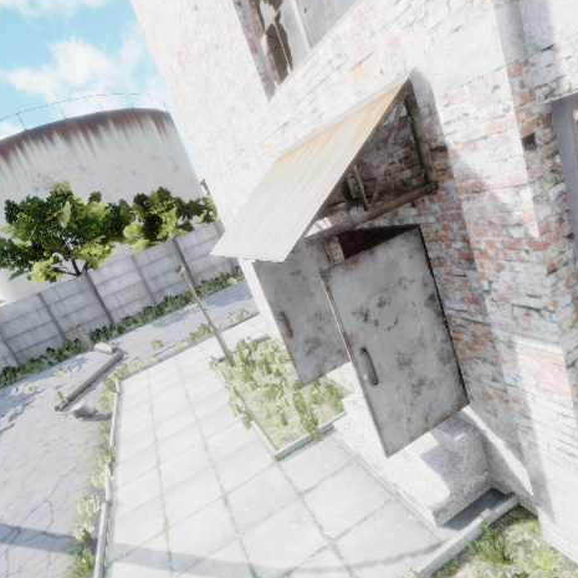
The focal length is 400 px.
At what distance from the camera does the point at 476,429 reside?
15.2 feet

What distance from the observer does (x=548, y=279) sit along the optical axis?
2.78 m

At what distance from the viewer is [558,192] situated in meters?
2.73

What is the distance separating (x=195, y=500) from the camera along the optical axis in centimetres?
656

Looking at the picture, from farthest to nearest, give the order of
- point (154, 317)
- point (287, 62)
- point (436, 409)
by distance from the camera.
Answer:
1. point (154, 317)
2. point (287, 62)
3. point (436, 409)

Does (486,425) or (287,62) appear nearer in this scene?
(486,425)

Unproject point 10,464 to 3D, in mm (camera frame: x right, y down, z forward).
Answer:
(-7708, 4867, 10759)

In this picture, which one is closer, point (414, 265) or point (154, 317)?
point (414, 265)

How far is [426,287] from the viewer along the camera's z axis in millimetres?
4179

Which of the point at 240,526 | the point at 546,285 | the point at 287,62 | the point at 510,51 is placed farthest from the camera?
the point at 287,62

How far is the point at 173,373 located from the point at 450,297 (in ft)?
35.2

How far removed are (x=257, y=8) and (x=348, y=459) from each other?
28.0 ft

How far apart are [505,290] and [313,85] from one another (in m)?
3.15

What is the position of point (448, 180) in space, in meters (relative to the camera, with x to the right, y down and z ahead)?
(1.37, -0.93, 3.49)

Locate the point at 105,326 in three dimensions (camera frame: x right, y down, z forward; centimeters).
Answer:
(-1151, 238, 2468)

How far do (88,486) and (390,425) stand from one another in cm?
717

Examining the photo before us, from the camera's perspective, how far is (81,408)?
11481 millimetres

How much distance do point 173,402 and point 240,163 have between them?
6582 mm

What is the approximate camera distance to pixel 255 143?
6984 millimetres

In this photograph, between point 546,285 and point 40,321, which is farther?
point 40,321

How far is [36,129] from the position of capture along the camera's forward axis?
7549 cm

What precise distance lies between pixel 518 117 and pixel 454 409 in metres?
3.16

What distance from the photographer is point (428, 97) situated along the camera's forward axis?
10.9ft
